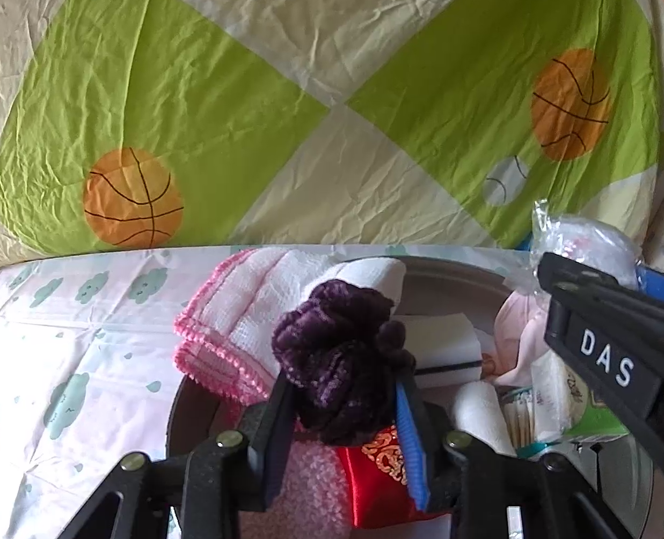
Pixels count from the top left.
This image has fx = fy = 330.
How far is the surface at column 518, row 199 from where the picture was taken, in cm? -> 37
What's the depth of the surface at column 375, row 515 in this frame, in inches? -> 4
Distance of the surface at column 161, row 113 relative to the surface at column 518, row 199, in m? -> 0.43
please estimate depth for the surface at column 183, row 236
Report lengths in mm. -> 392
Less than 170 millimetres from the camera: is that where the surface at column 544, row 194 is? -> no
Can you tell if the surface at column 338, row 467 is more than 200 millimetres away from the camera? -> no
